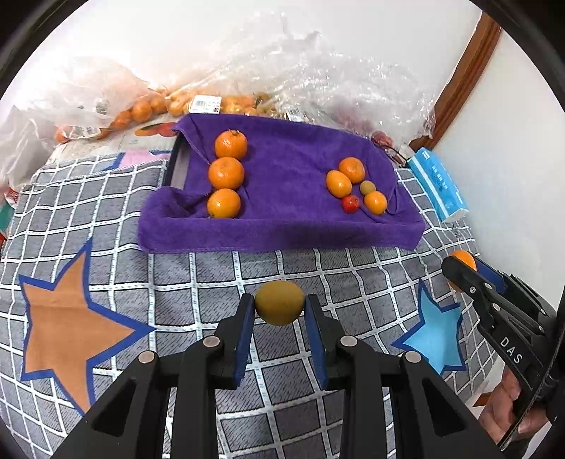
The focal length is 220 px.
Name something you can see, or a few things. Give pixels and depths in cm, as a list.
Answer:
- purple towel (283, 226): 19.6 cm
- small yellow-green fruit (280, 303): 10.9 cm
- checked cloth (177, 275): 18.1 cm

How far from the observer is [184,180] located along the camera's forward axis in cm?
22.8

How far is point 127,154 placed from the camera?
0.24 m

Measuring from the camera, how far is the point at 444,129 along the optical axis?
18.20 inches

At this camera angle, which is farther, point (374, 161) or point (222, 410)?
point (374, 161)

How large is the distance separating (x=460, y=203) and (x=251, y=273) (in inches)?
15.77

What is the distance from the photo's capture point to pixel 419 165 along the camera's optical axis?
1.203ft

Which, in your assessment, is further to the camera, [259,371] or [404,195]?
[404,195]

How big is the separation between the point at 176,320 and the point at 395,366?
0.16m

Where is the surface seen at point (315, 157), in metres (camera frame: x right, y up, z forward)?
(0.056, 0.134, 0.310)

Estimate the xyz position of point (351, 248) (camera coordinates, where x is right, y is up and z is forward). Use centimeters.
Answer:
(8.5, -0.4, 24.8)

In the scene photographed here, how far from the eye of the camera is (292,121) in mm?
307

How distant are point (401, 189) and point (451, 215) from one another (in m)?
0.15

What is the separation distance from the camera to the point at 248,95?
0.33 metres

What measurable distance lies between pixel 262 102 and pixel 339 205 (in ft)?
0.80

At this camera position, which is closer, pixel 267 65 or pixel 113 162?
pixel 113 162

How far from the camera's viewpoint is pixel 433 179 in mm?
342

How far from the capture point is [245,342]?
8.4cm
